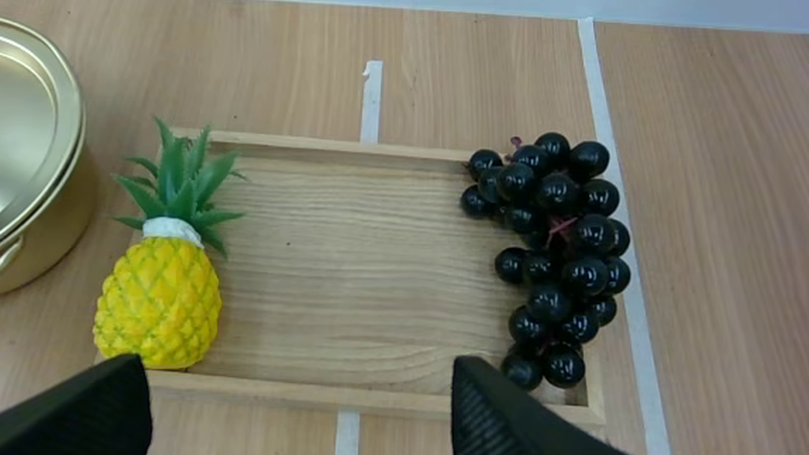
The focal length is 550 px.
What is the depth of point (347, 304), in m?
0.314
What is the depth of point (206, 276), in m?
0.273
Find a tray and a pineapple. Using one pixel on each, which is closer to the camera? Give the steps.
Tray: pixel (360, 282), depth: about 32.0 cm
Pineapple: pixel (158, 303), depth: about 25.2 cm
Comparison: 25.2 < 32.0
Closer to the camera: pineapple
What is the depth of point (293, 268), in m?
0.324
